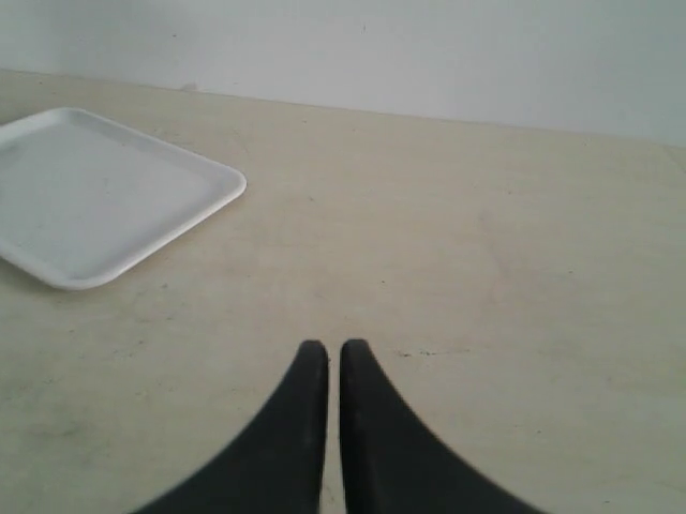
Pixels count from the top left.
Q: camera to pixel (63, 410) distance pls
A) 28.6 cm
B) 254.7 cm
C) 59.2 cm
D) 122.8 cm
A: A) 28.6 cm
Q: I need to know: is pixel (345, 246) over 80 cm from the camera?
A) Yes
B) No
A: B) No
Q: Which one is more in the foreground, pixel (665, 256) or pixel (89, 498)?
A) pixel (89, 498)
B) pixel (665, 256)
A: A) pixel (89, 498)
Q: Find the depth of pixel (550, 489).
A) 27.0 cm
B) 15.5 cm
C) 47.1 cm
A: A) 27.0 cm
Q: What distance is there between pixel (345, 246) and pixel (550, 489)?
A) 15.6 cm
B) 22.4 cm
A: B) 22.4 cm
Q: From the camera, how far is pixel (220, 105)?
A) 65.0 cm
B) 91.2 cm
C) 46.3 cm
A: A) 65.0 cm
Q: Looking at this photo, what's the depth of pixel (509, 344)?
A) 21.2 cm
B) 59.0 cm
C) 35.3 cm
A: C) 35.3 cm
